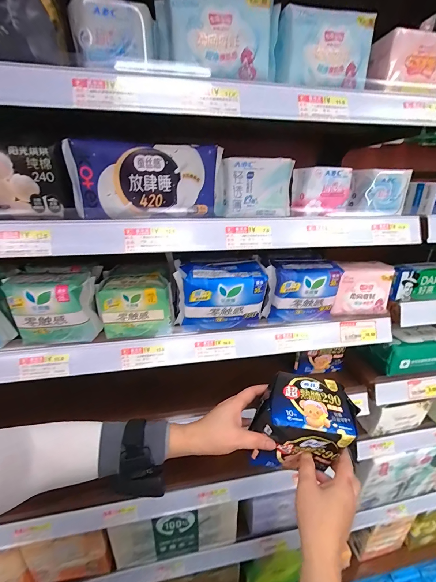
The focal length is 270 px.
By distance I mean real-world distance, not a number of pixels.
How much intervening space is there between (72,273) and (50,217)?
99 millimetres

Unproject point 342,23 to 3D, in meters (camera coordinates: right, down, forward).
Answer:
(0.143, -0.306, 0.311)

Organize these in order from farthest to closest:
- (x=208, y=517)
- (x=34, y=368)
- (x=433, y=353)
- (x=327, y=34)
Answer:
(x=208, y=517), (x=433, y=353), (x=34, y=368), (x=327, y=34)

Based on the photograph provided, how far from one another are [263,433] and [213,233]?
0.277 m

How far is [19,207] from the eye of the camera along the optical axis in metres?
0.328

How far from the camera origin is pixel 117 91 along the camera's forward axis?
0.283 metres

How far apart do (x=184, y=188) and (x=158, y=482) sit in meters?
0.588

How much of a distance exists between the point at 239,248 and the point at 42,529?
0.653 metres

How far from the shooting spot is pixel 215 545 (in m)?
0.686

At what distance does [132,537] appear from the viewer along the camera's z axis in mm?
605

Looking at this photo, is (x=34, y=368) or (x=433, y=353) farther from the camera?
(x=433, y=353)

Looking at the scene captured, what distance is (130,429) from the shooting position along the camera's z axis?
0.352 m

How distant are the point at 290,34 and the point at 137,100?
0.648 ft

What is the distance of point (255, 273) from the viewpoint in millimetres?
407

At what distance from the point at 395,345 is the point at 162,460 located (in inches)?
19.17

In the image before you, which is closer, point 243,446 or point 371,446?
point 243,446

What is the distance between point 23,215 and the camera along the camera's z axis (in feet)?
1.088

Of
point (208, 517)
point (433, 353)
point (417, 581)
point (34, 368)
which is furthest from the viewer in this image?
point (208, 517)

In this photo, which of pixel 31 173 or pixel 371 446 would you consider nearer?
pixel 31 173

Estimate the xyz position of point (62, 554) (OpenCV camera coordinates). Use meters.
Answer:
(-0.336, 0.570, 0.588)

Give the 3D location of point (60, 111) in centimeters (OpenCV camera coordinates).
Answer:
(-16.8, -19.2, 29.0)

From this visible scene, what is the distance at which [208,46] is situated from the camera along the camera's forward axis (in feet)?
0.968

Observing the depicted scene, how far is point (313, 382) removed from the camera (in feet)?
1.325
